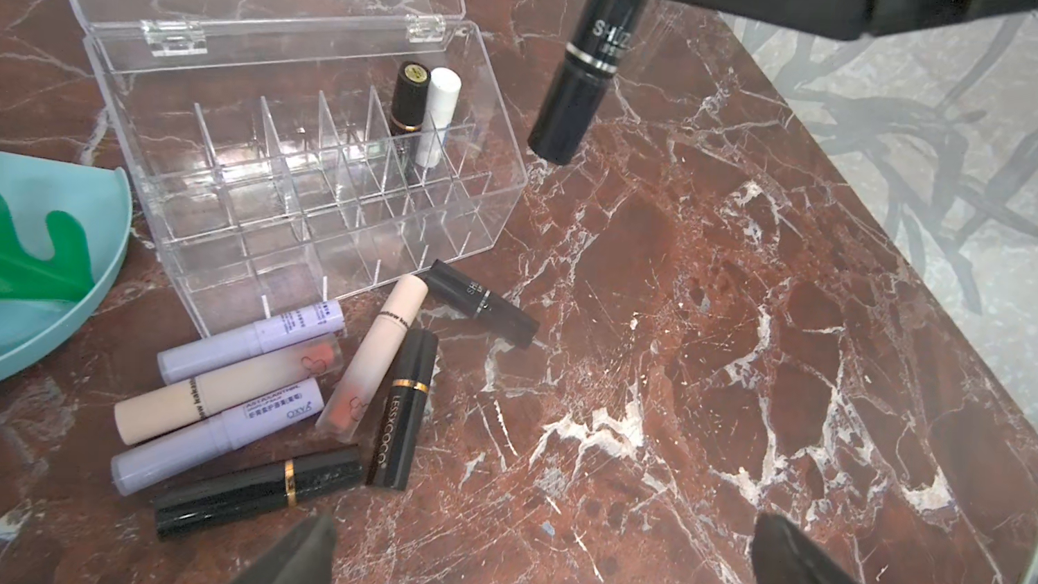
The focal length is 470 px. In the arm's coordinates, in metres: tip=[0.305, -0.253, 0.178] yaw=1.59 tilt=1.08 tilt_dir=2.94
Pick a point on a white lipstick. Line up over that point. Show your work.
White lipstick: pixel (438, 115)
Going straight down, the gripper lands at: (409, 571)
Error right in the picture ≈ -0.025 m, after correcting for the viewing angle (in raw pixels, the point is right of the landing spot)
Error up in the picture ≈ 0.232 m
Picture right, in the arm's axes = (cos(yaw), sin(yaw)) = (cos(1.59), sin(1.59)) = (-0.019, 1.000)
Picture up, in the arm's axes = (-sin(yaw), cos(yaw)) = (-1.000, -0.019)
Move = error right * picture right + error up * picture up = -0.025 * (-0.019, 1.000) + 0.232 * (-1.000, -0.019) = (-0.232, -0.029) m
Goal = tip + move = (0.305, -0.253) + (-0.232, -0.029) = (0.073, -0.282) m
Distance to move = sqrt((-0.232)^2 + (-0.029)^2) = 0.234 m
Lined up already (within 0.02 m)? 0.234 >= 0.02, so no
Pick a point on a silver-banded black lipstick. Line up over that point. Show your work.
Silver-banded black lipstick: pixel (578, 79)
Going straight down, the gripper lands at: (409, 571)
Error right in the picture ≈ 0.013 m
Error up in the picture ≈ 0.138 m
Picture right, in the arm's axes = (cos(yaw), sin(yaw)) = (cos(1.59), sin(1.59)) = (-0.019, 1.000)
Picture up, in the arm's axes = (-sin(yaw), cos(yaw)) = (-1.000, -0.019)
Move = error right * picture right + error up * picture up = 0.013 * (-0.019, 1.000) + 0.138 * (-1.000, -0.019) = (-0.138, 0.010) m
Goal = tip + move = (0.305, -0.253) + (-0.138, 0.010) = (0.167, -0.243) m
Distance to move = sqrt((-0.138)^2 + 0.010^2) = 0.138 m
Lined up already (within 0.02 m)? 0.138 >= 0.02, so no
